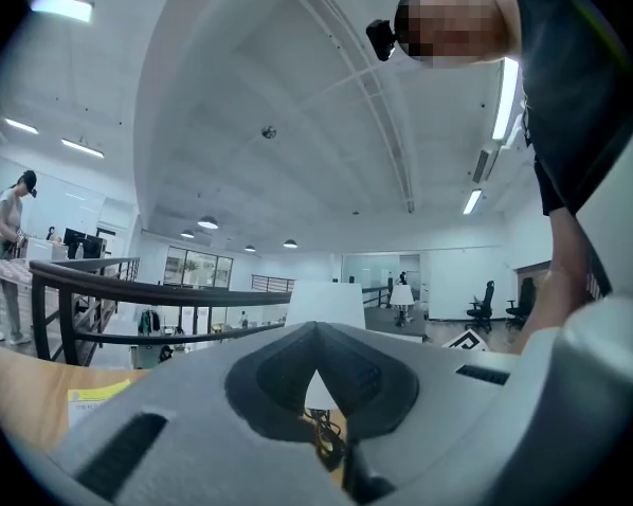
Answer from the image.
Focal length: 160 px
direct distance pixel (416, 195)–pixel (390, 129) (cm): 221
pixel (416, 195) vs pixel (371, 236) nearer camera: pixel (416, 195)
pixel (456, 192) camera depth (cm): 327
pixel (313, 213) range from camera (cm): 557
